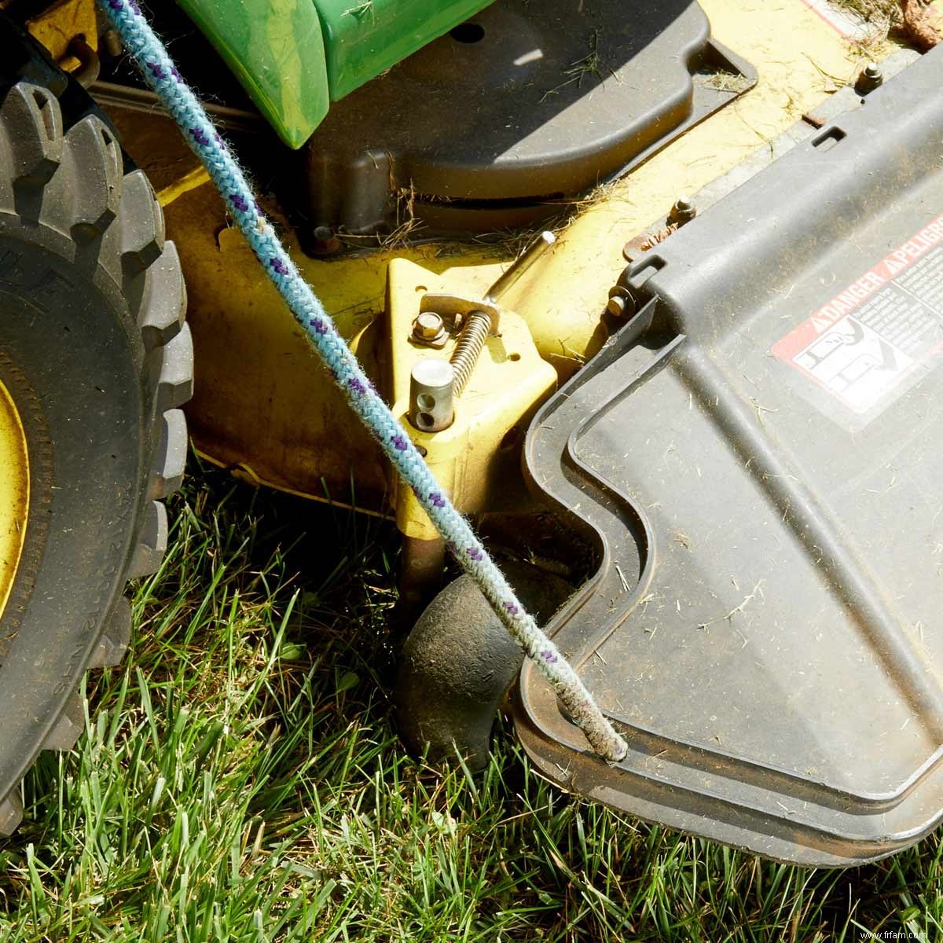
measured depth of the surface at (x=289, y=539) (inches): 50.0
camera depth of the surface at (x=547, y=386) (inches): 43.6
the metal rod located at (x=520, y=266) to the surface at (x=547, y=386) straight line (inches): 3.7
the metal rod z distance from camera (inches): 45.9
depth to the surface at (x=823, y=757) (inches): 40.4
distance camera to the surface at (x=852, y=190) (inches): 45.9
